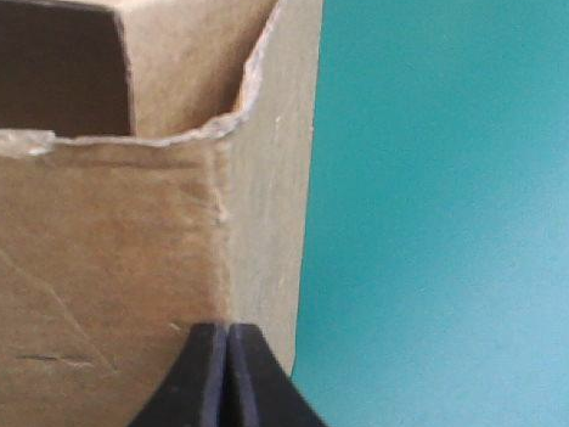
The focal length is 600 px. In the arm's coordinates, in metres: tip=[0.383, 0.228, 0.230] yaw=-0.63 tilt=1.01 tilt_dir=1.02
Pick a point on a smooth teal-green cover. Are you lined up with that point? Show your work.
Smooth teal-green cover: at (454, 358)
Spot straight below the gripper: (225, 366)
Gap right in the image ≈ 0.085 m
Gap up in the image ≈ 0.062 m
Image right, in the arm's axes = (cos(yaw), sin(yaw)) = (cos(-0.63), sin(-0.63)) = (0.808, -0.589)
Image up, in the arm's axes = (-sin(yaw), cos(yaw)) = (0.589, 0.808)
Move = gap right × image right + gap up × image up = 0.085 × (0.808, -0.589) + 0.062 × (0.589, 0.808) = (0.105, 0.000) m
Goal = tip + move = (0.383, 0.228) + (0.105, 0.000) = (0.488, 0.228) m
Distance to move = √(0.105² + 0.000²) = 0.105 m
Lined up (within 0.02 m)? 0.105 ≥ 0.02, so no
